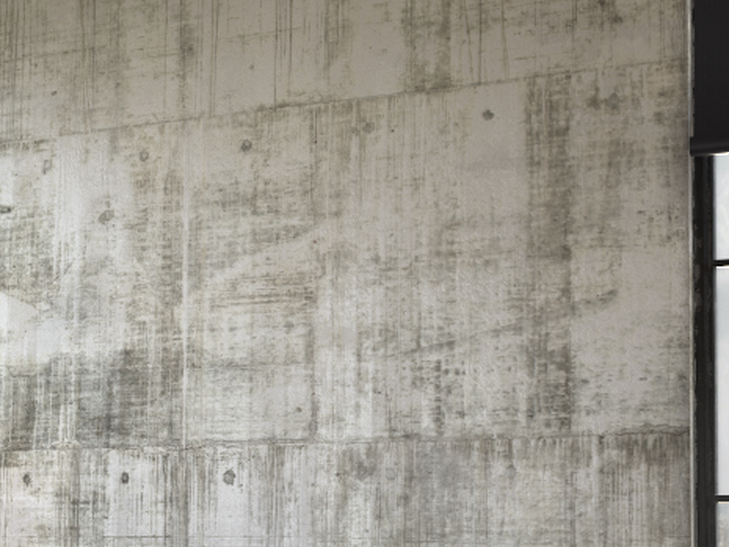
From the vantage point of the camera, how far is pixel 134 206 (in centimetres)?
731

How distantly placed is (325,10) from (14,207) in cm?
200

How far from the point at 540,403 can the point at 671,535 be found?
0.84 meters

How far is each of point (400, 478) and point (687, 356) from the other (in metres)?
1.44

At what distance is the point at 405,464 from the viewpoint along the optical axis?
640cm

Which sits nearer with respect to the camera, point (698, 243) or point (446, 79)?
point (698, 243)

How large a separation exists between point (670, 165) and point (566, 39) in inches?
31.1

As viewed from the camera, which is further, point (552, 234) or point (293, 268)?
point (293, 268)

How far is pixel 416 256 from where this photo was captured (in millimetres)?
6581

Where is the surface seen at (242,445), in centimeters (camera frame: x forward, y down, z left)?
(678, 84, 60)

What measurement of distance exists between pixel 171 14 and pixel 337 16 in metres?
0.96

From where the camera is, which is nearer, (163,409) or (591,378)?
(591,378)

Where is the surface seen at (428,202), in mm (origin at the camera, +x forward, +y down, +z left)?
(6606, -327, -304)

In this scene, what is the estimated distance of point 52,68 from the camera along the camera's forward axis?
7696mm

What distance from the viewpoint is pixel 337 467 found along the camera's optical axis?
6544 millimetres

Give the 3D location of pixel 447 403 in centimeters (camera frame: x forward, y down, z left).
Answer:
(637, 60, -38)

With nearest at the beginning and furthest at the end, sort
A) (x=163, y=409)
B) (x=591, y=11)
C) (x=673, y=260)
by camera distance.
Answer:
1. (x=673, y=260)
2. (x=591, y=11)
3. (x=163, y=409)

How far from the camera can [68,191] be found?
7.50m

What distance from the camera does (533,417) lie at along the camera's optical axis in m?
6.18

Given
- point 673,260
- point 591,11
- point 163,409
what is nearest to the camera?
point 673,260

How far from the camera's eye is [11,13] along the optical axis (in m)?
7.88

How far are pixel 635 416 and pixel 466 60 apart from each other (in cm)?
188

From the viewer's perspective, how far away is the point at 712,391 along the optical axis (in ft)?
19.5
